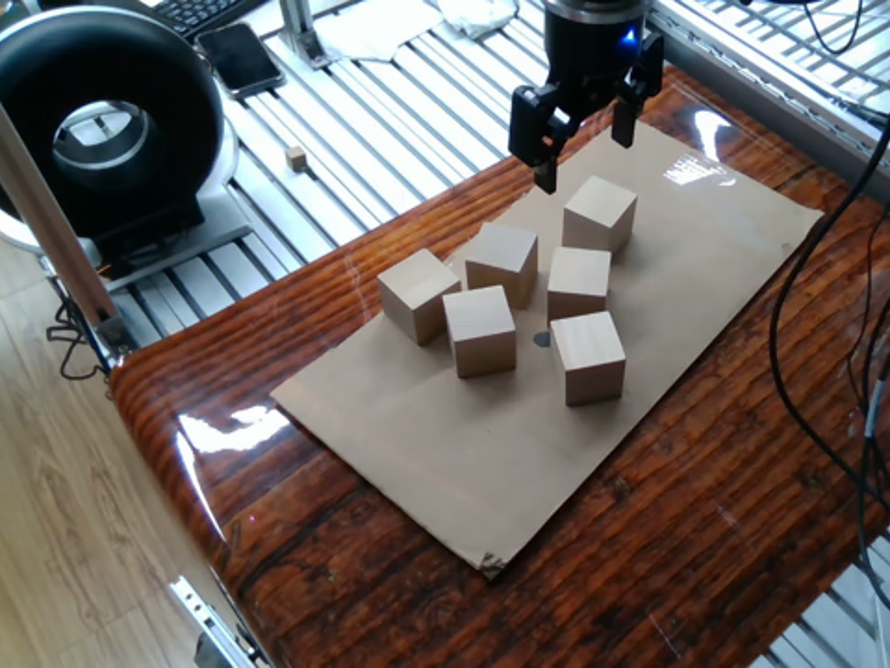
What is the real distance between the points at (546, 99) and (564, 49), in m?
0.042
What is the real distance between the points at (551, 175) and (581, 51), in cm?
11.6
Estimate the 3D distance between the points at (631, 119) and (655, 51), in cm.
6.3
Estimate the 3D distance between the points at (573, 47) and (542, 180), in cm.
12.3
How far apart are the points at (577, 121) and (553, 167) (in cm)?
4.5
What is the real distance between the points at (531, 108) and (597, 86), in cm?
6.7
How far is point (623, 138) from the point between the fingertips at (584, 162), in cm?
4.3
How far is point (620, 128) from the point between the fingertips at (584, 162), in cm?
4.4
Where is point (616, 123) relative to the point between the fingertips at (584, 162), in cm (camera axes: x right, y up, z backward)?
2.8, 3.6, -0.8
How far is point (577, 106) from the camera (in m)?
0.664
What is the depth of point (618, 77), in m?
0.669
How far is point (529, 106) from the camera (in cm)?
63.8
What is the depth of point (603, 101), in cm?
69.0
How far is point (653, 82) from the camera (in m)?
0.719
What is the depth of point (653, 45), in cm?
68.7
